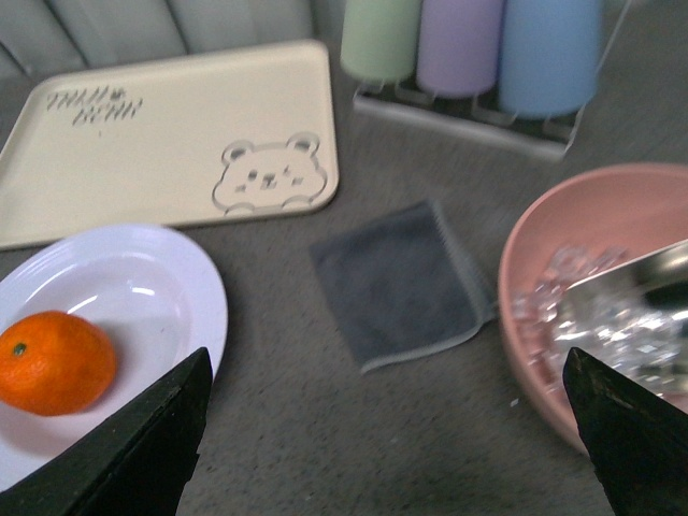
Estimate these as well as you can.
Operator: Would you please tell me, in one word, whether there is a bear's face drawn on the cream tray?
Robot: Yes
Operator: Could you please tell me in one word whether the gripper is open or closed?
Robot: Open
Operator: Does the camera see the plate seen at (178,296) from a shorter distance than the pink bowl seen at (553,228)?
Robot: No.
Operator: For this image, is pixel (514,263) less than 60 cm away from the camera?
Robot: Yes.
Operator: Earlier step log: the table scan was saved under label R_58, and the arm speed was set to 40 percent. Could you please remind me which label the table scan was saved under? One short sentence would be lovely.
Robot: The table scan was saved under label R_58.
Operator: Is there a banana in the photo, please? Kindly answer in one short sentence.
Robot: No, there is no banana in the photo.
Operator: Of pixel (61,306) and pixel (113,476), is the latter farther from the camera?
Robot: No.
